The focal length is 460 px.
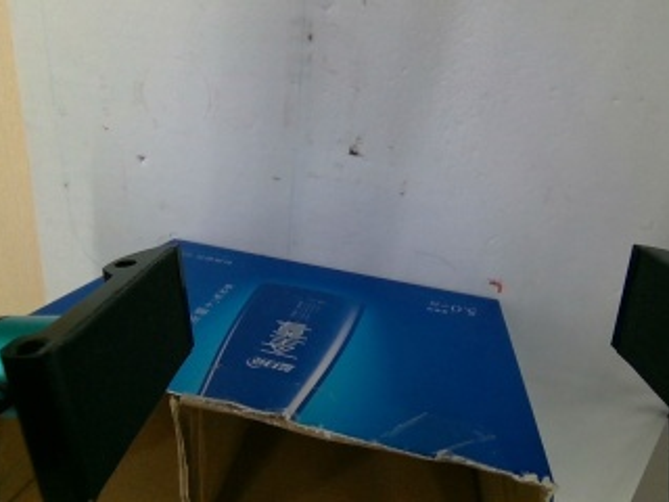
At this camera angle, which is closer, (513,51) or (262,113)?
(513,51)

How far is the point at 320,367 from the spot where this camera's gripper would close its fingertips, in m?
0.116

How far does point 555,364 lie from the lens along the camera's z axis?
1.065 feet

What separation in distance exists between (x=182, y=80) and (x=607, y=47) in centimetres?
26.7

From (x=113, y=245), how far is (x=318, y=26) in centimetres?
22.4

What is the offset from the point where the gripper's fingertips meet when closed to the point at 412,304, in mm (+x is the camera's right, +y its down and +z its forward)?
(34, 27, 178)

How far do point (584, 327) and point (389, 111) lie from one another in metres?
0.203

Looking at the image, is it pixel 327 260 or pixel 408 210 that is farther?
pixel 327 260

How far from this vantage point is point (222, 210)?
334 millimetres

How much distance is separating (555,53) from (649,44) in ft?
0.172

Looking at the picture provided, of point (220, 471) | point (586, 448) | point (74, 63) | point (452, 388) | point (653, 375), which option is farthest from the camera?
point (586, 448)

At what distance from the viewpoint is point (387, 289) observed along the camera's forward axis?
1.009 feet

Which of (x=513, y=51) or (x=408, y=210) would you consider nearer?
(x=513, y=51)

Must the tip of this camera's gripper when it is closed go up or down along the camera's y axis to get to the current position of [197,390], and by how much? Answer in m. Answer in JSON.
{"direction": "down", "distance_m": 0.050}

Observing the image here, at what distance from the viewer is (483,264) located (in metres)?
0.310

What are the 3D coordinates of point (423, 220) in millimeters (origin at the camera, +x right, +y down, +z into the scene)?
(61, -21, 308)

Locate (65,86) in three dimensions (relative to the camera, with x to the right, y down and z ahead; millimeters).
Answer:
(-187, -114, 326)

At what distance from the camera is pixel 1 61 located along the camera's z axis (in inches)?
13.38

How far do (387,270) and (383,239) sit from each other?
0.077 ft

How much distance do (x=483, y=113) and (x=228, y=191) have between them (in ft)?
0.594

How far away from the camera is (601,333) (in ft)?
1.020

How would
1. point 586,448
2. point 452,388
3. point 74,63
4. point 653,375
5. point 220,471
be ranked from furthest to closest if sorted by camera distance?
point 586,448 > point 74,63 > point 220,471 > point 452,388 > point 653,375

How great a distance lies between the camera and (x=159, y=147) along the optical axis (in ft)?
1.075

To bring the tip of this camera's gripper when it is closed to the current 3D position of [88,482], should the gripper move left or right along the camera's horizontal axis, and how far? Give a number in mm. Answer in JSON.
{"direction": "left", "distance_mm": 52}

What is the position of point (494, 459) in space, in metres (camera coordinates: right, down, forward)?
(0.062, 0.081, 0.172)

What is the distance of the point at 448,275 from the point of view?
318 mm

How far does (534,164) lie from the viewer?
0.930 feet
